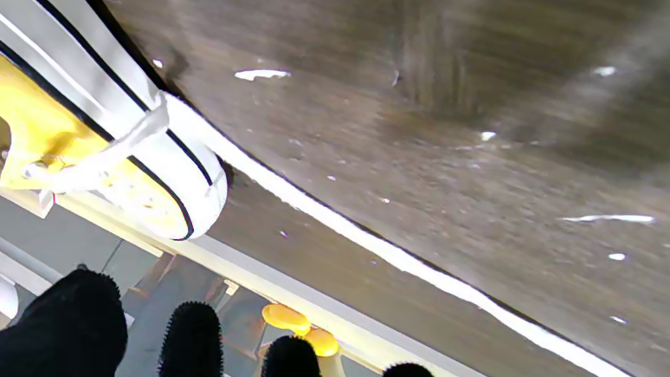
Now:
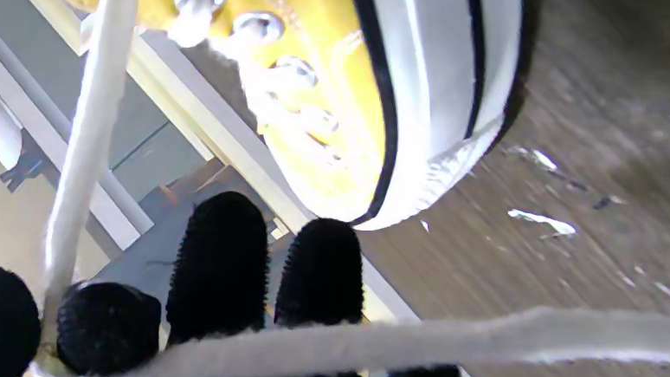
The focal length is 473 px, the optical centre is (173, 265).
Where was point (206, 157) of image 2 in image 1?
[157, 254]
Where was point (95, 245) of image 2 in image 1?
hidden
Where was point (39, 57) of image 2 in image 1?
[14, 229]
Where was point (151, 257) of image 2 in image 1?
[140, 345]
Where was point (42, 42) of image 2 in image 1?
[14, 218]
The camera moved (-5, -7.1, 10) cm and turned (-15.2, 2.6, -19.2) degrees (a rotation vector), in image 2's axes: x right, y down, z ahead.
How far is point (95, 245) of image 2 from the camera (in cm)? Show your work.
Same point in image 1: hidden, so can't triangulate
Depth ≈ 50.7 cm
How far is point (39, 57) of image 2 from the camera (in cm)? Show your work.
Same point in image 1: (14, 229)
Lens distortion: small
Corrected for the turn = (14, 229) rotated by (15.2, -2.6, 19.2) degrees = (22, 37)
Shift in y = 37 - 57 = -20 px
Pixels from centre = 37 - 265 = -228 px
Depth = (focal length * move down - pixels from centre * move ahead) / shift = (473 * (-7.1) - (-228) * 10) / (-20) = (-3358.3 - (-2280)) / (-20) = -1078.3 / (-20) = 53.9 cm
